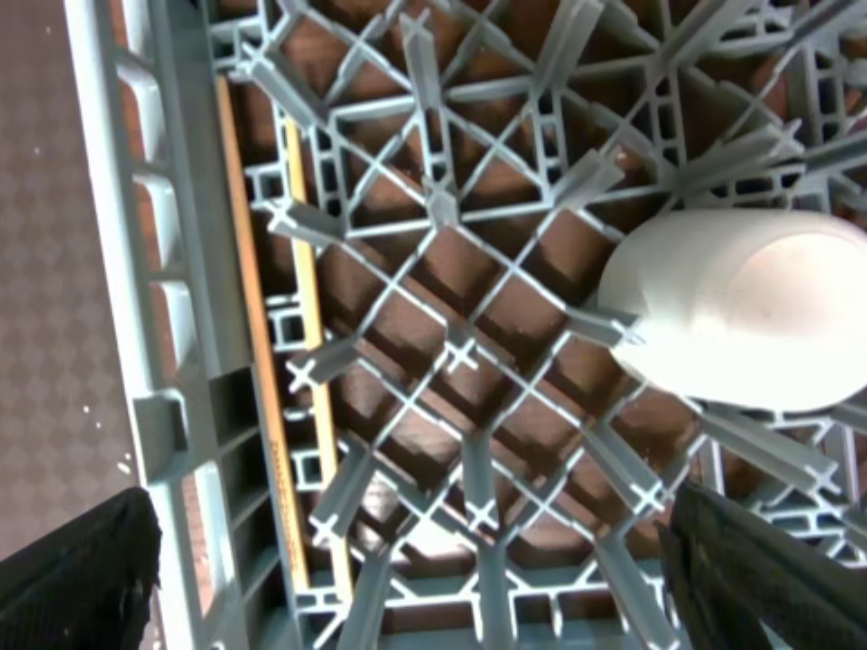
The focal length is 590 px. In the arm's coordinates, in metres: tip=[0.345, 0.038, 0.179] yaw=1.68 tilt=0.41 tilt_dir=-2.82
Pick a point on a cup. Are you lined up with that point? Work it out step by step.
Cup: pixel (759, 306)
Spot straight below the gripper: (439, 383)
Offset right in the image ~ 0.095 m
Offset up in the image ~ 0.038 m
Image right, in the arm's axes = (cos(yaw), sin(yaw)) = (cos(1.68), sin(1.68)) = (-0.109, 0.994)
Image up, in the arm's axes = (-sin(yaw), cos(yaw)) = (-0.994, -0.109)
Move = offset right * image right + offset up * image up = 0.095 * (-0.109, 0.994) + 0.038 * (-0.994, -0.109) = (-0.048, 0.090) m
Target = tip + move = (0.345, 0.038) + (-0.048, 0.090) = (0.297, 0.128) m
Distance to move = sqrt((-0.048)**2 + 0.090**2) = 0.102 m
Lined up (within 0.02 m)? 0.102 >= 0.02, so no
